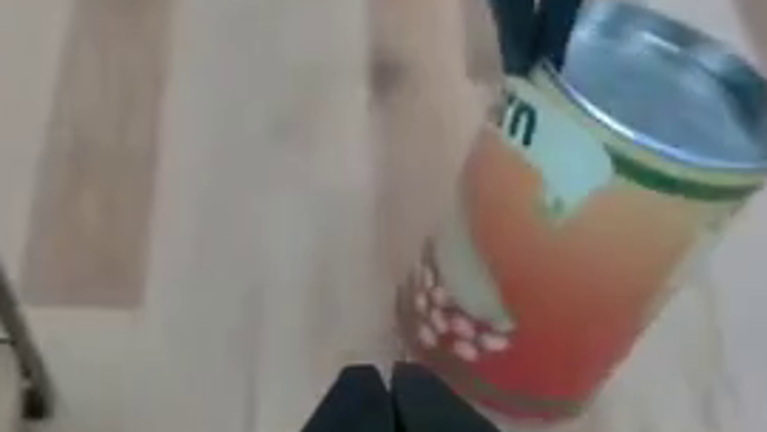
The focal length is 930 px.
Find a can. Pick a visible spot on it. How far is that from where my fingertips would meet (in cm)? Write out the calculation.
Where the fingertips would meet: at (364, 411), depth: about 10.9 cm
Can: at (632, 143), depth: about 20.1 cm
Ahead = object depth - fingertip depth = 20.1 - 10.9 = 9.2 cm
Right of the fingertips: about 6.7 cm
Down from the fingertips: about -4.2 cm
Total distance = sqrt(ahead^2 + right^2 + down^2) = sqrt(9.2^2 + 6.7^2 + (-4.2)^2) = 12.1 cm
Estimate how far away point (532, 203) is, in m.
0.229
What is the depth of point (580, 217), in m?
0.221
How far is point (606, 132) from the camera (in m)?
0.204
